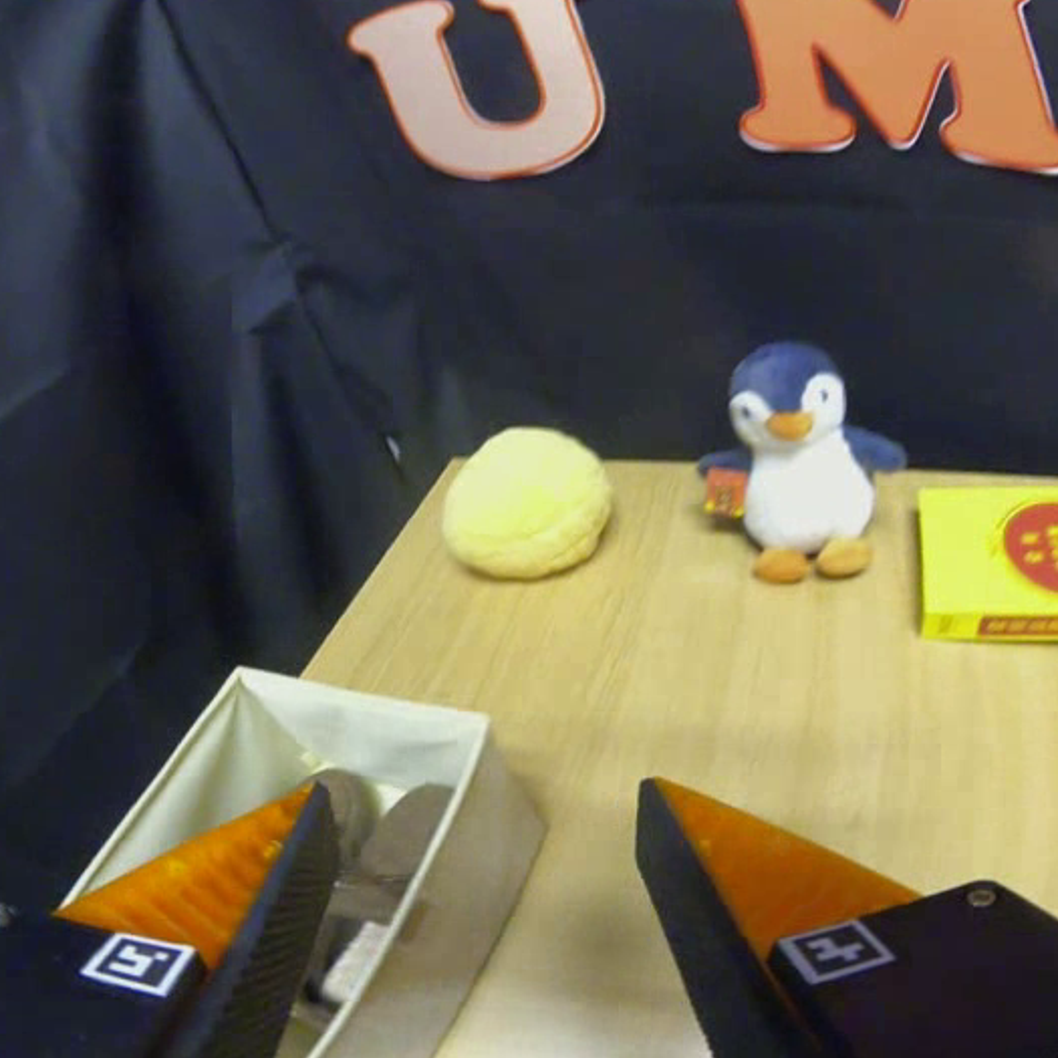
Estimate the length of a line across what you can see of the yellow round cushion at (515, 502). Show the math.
Actual size ≈ 15.6 cm
Endpoints: (446, 492), (610, 518)
Size in pixels = √((610 − 446)² + (518 − 492)²) = 166 px
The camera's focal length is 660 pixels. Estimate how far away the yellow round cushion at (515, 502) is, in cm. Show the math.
Depth = focal length × actual size / size in pixels = 660 × 15.6 / 166 = 62.0 cm
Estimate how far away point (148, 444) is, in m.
0.814
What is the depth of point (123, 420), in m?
0.772
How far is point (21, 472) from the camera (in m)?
0.661
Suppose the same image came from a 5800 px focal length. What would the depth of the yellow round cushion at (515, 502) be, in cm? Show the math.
Depth = focal length × actual size / size in pixels = 5800 × 15.6 / 166 = 545.1 cm
